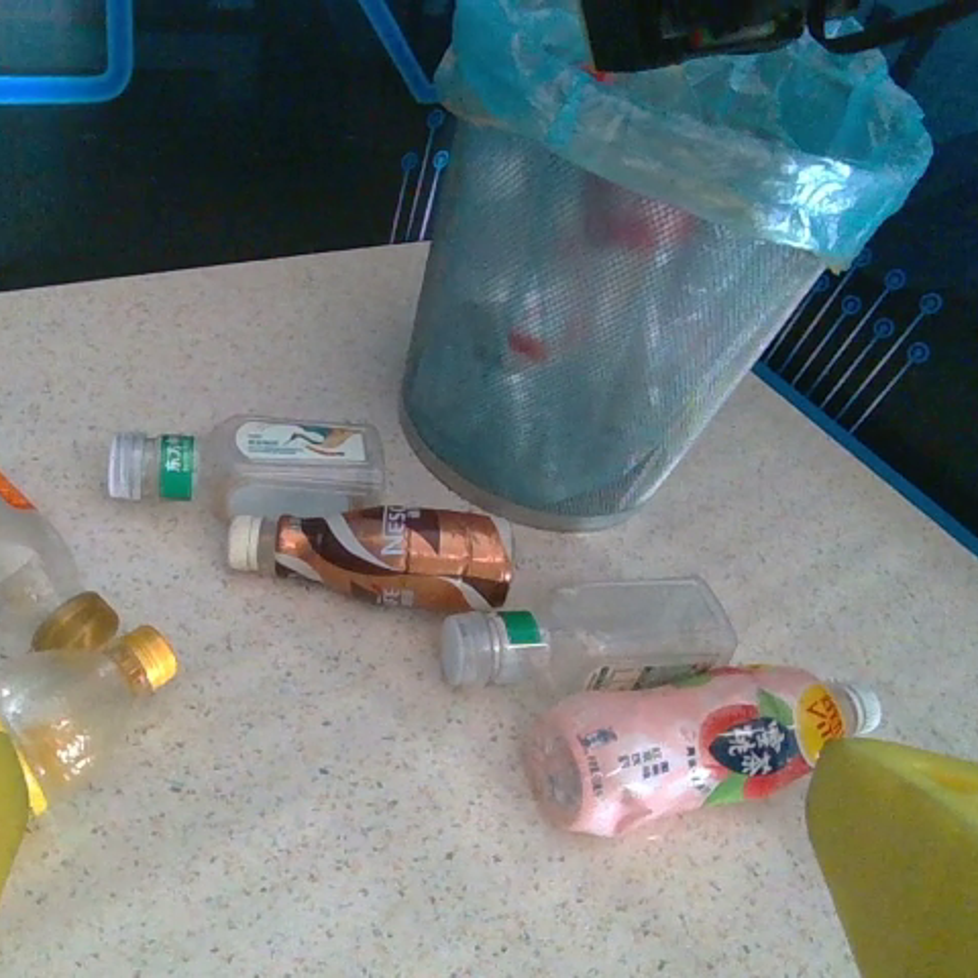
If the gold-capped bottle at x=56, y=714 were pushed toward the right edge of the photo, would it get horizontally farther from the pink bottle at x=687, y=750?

no

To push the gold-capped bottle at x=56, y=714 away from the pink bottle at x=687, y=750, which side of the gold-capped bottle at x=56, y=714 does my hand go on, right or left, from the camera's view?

right

